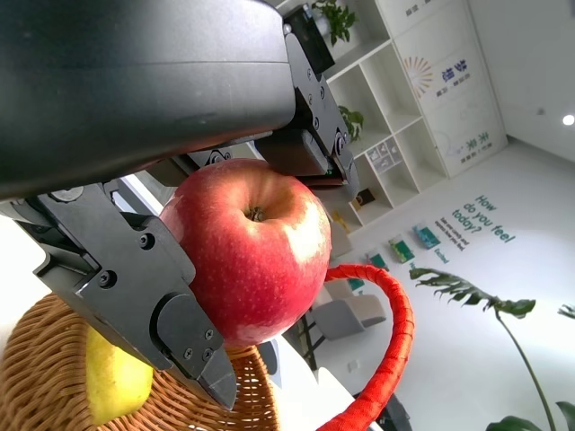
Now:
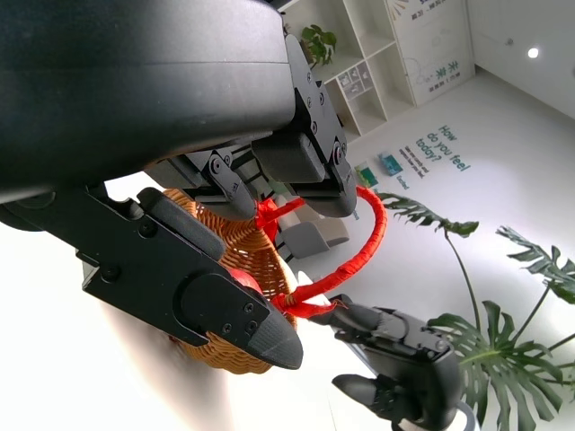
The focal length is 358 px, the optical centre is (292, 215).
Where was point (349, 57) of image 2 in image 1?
[377, 133]
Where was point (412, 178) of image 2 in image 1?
[452, 251]
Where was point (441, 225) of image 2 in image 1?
[491, 304]
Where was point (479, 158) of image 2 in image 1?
[523, 229]
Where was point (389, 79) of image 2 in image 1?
[418, 152]
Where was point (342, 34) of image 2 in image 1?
[369, 113]
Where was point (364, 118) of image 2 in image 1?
[395, 191]
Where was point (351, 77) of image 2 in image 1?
[380, 152]
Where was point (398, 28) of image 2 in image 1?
[424, 104]
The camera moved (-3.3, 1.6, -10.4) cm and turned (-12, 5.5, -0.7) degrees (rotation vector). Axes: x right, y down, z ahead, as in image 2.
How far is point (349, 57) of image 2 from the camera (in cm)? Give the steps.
Match in image 1: (377, 133)
Lens distortion: small
With the camera's turn undone = (377, 133) rotated by (12, -5.5, 0.7) degrees = (348, 52)
Shift in y = 52 - 57 = -5 px, too small to triangulate
Depth by eye: about 363.4 cm
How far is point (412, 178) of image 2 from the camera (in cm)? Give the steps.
Match in image 1: (452, 251)
Lens distortion: small
With the camera's turn undone = (452, 251) rotated by (12, -5.5, 0.7) degrees = (412, 177)
Shift in y = 177 - 178 = -1 px, too small to triangulate
Depth by eye: about 334.5 cm
